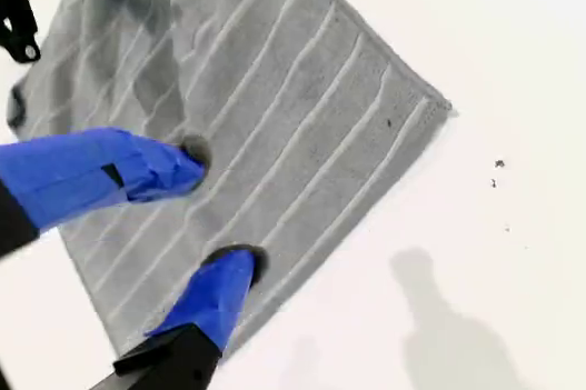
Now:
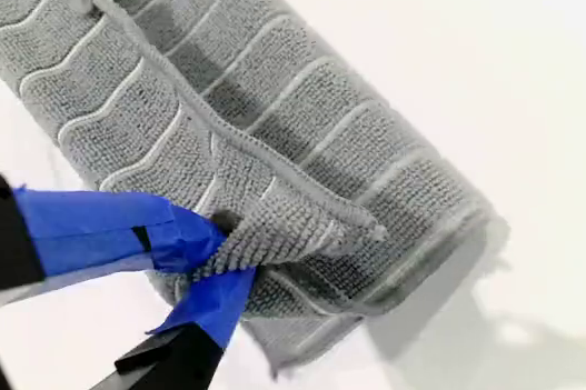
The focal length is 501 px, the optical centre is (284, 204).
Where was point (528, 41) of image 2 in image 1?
[431, 150]
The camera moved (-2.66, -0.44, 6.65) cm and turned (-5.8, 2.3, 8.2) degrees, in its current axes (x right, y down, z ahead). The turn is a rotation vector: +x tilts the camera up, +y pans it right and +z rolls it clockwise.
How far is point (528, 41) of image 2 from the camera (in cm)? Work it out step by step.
In image 1: (431, 150)
Lens distortion: small
Corrected for the turn = (431, 150) rotated by (5.8, -2.3, -8.2) degrees = (399, 80)
Disparity in x = 399 − 528 = -129 px
Pixels from centre = 399 − 284 = 115 px
Depth = (focal length × move right − pixels from centre × move ahead) / disparity = (501 × (-2.66) − 115 × 6.65) / (-129) = (-1332.66 − 764.75) / (-129) = -2097.41 / (-129) = 16.3 cm
